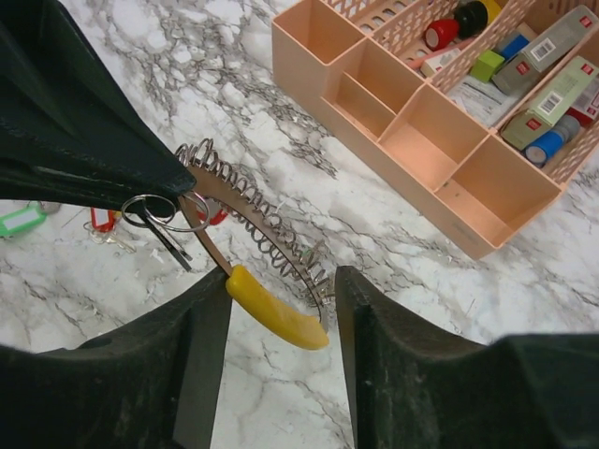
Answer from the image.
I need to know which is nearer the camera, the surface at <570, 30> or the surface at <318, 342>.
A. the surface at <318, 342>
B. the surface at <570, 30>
A.
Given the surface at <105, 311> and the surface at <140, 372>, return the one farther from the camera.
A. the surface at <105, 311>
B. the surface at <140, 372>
A.
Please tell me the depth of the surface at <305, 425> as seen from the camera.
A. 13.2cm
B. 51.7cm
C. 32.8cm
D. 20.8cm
C.
